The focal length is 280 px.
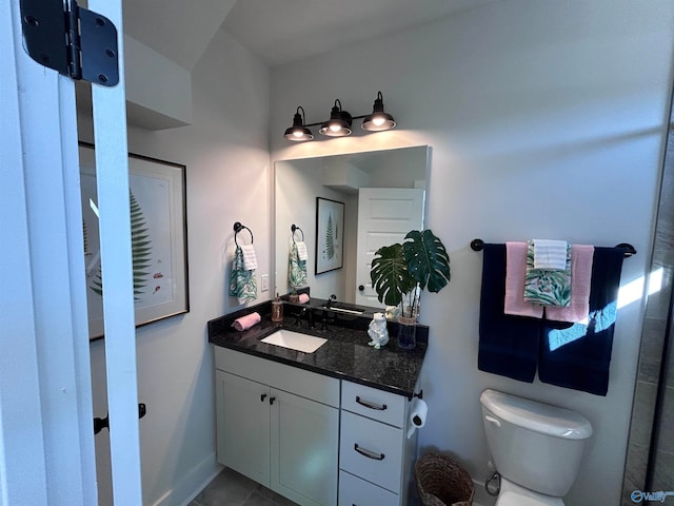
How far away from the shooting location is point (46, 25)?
35cm

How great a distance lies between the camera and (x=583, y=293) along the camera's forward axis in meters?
1.28

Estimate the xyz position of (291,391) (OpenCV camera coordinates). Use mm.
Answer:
(-240, 724, 1479)

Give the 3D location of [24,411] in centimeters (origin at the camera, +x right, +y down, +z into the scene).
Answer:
(-38, 20, 35)

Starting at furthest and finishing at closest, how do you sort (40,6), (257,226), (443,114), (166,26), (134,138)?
(257,226), (443,114), (134,138), (166,26), (40,6)

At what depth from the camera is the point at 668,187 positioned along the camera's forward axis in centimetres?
122

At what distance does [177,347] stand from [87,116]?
3.65 ft

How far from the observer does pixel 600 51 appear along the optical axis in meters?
1.27

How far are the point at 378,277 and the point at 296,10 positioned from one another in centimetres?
149

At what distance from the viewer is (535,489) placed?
1.31 metres

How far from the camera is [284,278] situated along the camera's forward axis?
213 cm

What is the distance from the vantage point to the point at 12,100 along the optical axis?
0.33 metres

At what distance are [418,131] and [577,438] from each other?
1.66 m

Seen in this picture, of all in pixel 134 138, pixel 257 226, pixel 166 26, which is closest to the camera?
pixel 166 26

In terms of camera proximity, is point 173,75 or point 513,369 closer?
point 173,75

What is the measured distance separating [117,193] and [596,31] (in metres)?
1.95

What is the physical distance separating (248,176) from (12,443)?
5.62ft

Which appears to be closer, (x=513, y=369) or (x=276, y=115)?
(x=513, y=369)

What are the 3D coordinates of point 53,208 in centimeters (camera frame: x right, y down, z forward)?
(-37, -6, 37)

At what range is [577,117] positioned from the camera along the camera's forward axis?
4.34 ft

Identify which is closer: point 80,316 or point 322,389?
point 80,316

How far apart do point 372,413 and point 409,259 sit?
76 cm

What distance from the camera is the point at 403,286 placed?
1.54 m
